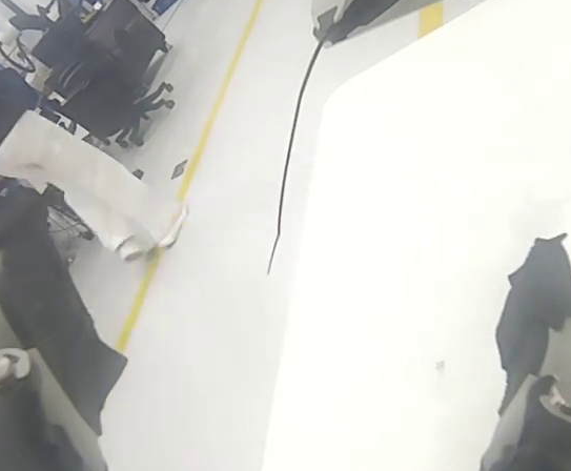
Depth comparison between point <435, 244> and point <297, 286>: which is farther?
Answer: point <297, 286>
How far is it from point <435, 244> over to point <277, 87>? A rough figure will do. Say it as you would aloud.
Answer: two hundred twenty-three centimetres
Please tell me whether point <190, 398> or point <434, 67> is farther from the camera.
Answer: point <190, 398>
what is distance of point <401, 37> to the camera
A rough figure will do. Say it as you would aloud.
Answer: one hundred ninety-nine centimetres
What's the distance from my viewpoint to point <277, 87>? A rough figure will do. Say it as you would aloud.
Answer: two hundred fifty-two centimetres
Say how far point <190, 398> is from point <287, 446>. A rough figure will do. Say it as you would aloud.
Answer: one hundred thirty-one centimetres
What distance separates point <287, 446> from the camera? A rough figure will do. Say it as you would aloud.
Answer: forty-five centimetres
